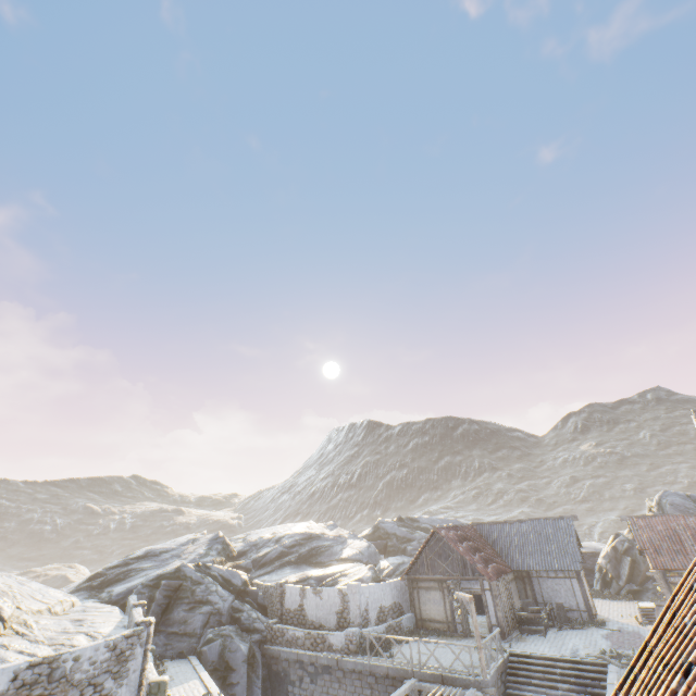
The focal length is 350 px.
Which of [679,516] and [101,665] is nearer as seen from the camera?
[101,665]

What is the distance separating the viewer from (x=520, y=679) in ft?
55.0

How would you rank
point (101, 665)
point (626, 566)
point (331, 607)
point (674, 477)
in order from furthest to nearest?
1. point (674, 477)
2. point (626, 566)
3. point (331, 607)
4. point (101, 665)

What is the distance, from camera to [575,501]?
2904 inches

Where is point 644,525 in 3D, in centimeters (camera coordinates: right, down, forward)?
(1996, 1198, 2344)

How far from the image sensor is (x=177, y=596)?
2330 centimetres

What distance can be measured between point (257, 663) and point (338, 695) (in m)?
5.57

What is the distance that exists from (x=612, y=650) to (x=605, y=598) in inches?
572

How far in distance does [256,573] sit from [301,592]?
10207 mm

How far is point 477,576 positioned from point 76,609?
2514 centimetres

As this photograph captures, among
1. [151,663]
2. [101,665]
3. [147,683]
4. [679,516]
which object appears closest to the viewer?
[101,665]

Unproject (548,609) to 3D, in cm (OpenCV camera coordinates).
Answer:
(1262, 1645, 2189)

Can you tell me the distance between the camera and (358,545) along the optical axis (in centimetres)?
3662

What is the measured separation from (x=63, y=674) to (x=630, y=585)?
3680cm

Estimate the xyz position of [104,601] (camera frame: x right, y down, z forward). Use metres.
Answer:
(-16.87, 17.63, 24.16)

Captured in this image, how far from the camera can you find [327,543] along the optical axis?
120 feet

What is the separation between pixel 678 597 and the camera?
5.56m

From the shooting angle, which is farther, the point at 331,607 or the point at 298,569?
the point at 298,569

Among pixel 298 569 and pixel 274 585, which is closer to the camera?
pixel 274 585

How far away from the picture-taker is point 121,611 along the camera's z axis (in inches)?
874

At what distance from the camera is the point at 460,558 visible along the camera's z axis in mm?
22406

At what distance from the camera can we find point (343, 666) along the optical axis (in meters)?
18.6

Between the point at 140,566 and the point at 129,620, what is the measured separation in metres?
12.8
